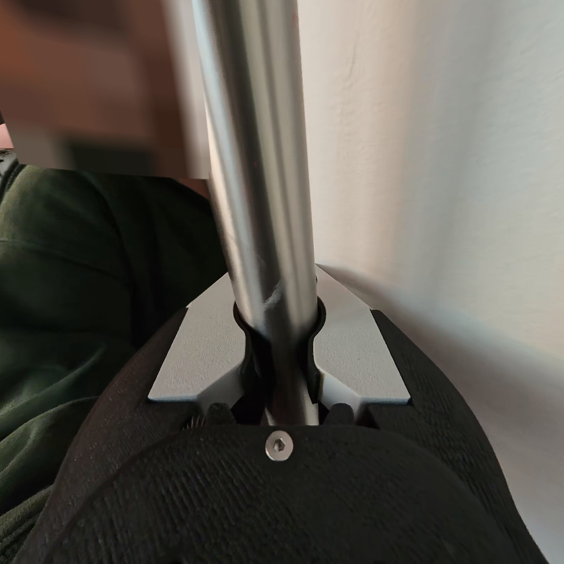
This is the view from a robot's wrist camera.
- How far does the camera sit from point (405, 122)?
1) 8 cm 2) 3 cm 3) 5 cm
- 1) 8 cm
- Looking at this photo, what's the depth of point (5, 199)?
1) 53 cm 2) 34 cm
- 2) 34 cm
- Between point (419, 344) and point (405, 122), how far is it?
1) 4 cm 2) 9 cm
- 2) 9 cm
